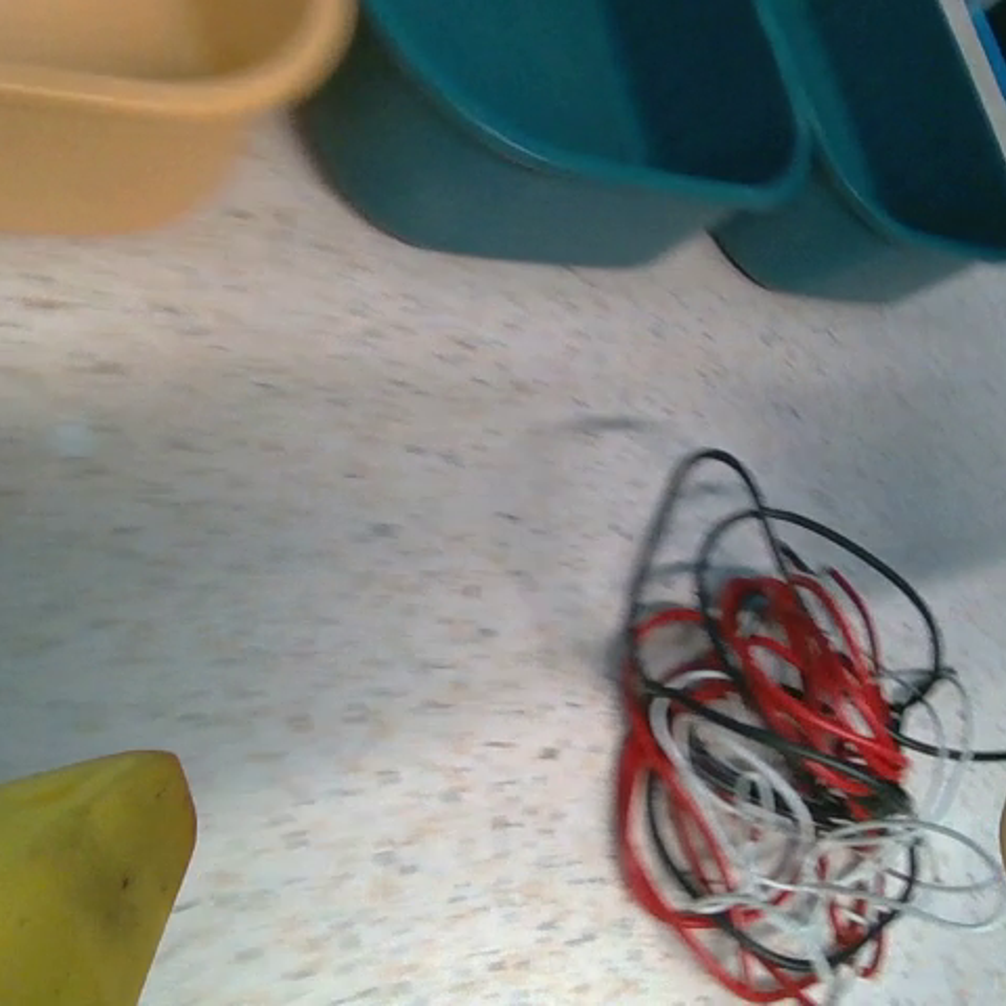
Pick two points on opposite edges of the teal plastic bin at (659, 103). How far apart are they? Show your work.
True size: about 15.8 cm
Edges: (304, 133), (799, 133)
Size in pixels = 799 - 304 = 495 px
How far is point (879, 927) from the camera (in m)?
0.242
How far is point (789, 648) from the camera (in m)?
0.252
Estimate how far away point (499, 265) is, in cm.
26.4
